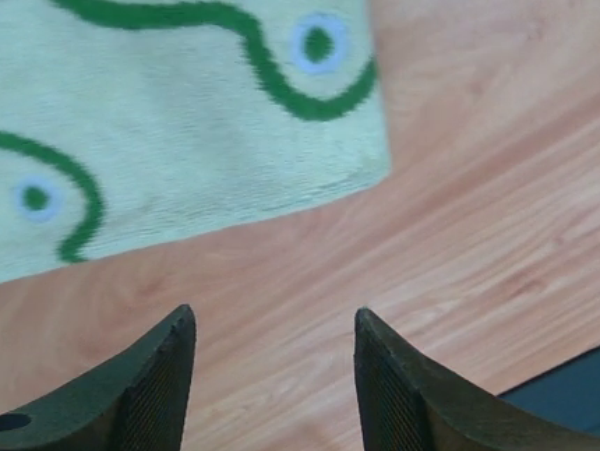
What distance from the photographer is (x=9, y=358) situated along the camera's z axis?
0.272 m

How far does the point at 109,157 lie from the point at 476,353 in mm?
203

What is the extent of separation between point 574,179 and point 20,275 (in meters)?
0.236

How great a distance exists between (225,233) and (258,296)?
0.038m

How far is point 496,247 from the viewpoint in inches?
9.79

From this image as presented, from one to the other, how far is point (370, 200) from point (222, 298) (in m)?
0.084

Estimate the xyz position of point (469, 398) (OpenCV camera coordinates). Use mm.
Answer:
(27, 28, 87)

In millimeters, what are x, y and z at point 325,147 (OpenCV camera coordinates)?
(9, -29, 202)

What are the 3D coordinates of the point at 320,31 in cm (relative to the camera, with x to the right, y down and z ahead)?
(0.7, -6.4, 18.2)

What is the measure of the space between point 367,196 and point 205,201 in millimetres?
69

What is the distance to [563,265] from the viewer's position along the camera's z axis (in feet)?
0.837

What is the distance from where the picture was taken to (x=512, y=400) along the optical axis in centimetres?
29.9

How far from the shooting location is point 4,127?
7.60 inches

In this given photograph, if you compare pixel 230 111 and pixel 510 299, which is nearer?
pixel 230 111

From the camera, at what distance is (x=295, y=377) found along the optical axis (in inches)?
11.28

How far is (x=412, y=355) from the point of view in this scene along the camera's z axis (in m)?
0.109

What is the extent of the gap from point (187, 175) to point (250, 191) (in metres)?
0.024

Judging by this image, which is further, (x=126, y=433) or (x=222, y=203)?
(x=222, y=203)

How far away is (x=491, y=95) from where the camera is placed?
21.2 centimetres

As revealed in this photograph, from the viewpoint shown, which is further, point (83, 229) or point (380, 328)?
point (83, 229)

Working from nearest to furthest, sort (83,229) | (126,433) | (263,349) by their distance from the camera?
1. (126,433)
2. (83,229)
3. (263,349)

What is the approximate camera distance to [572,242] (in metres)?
0.249

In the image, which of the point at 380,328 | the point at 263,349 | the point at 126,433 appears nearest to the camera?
the point at 126,433
